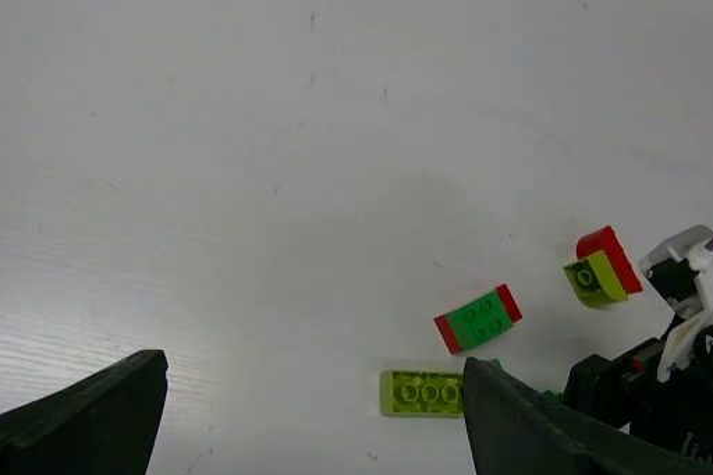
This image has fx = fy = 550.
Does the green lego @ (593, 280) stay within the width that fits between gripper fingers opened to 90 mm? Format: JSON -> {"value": true}
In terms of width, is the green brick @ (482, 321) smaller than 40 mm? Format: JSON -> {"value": true}
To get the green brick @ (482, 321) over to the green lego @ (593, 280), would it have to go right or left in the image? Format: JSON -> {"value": "right"}
